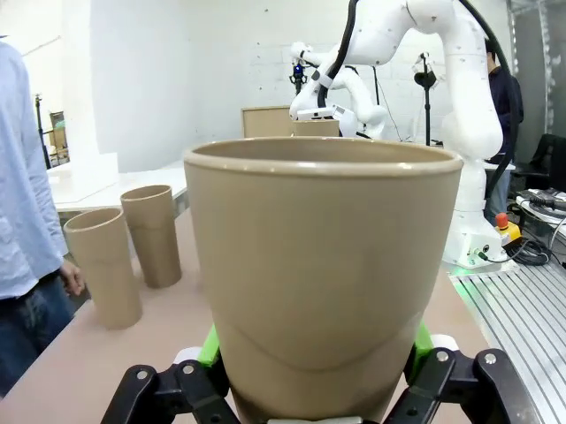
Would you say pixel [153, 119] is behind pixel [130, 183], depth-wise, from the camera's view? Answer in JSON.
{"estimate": true}

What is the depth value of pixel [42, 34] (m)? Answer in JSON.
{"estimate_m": 2.57}

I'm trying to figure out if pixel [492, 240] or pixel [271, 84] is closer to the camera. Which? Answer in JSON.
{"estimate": "pixel [492, 240]"}

